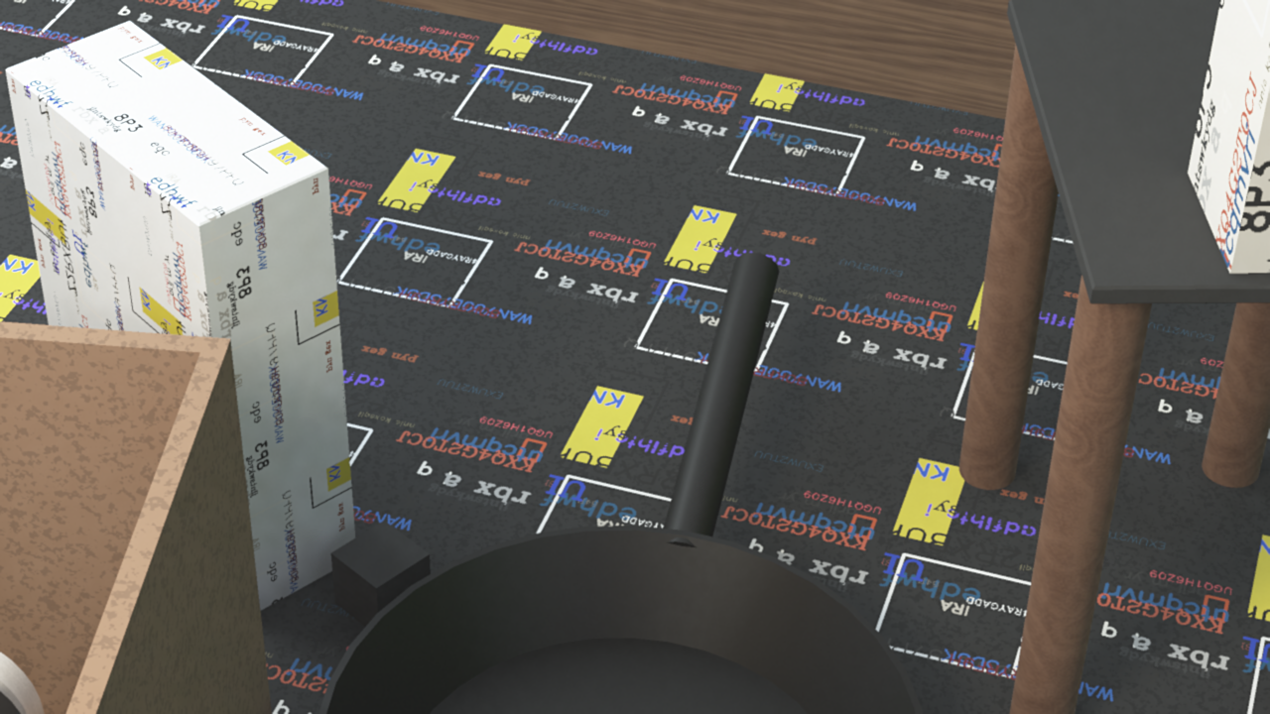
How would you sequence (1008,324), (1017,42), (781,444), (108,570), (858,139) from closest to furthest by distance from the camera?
(108,570) < (1017,42) < (1008,324) < (781,444) < (858,139)

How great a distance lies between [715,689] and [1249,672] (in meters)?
0.231

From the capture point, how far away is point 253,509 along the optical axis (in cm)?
104.1

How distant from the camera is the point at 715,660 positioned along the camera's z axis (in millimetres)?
1054

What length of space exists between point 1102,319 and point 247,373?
344 millimetres

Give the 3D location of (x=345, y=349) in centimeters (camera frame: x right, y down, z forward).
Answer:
(-14.3, -0.4, 122.0)

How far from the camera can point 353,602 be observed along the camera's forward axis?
106.9 cm

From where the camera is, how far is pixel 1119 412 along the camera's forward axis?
914mm

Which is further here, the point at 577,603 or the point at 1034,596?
the point at 577,603

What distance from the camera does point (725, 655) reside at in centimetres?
105.5

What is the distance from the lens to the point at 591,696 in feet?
3.400

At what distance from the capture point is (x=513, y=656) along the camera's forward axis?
3.456 feet

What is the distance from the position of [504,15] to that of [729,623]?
2.101 meters

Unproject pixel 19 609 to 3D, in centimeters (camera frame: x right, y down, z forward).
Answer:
(-23.9, 9.8, 95.9)

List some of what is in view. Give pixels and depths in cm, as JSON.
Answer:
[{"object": "box", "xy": [198, 257], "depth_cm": 95.2}]

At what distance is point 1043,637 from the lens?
990mm

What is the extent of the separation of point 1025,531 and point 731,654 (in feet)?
0.532

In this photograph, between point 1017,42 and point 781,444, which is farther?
point 781,444
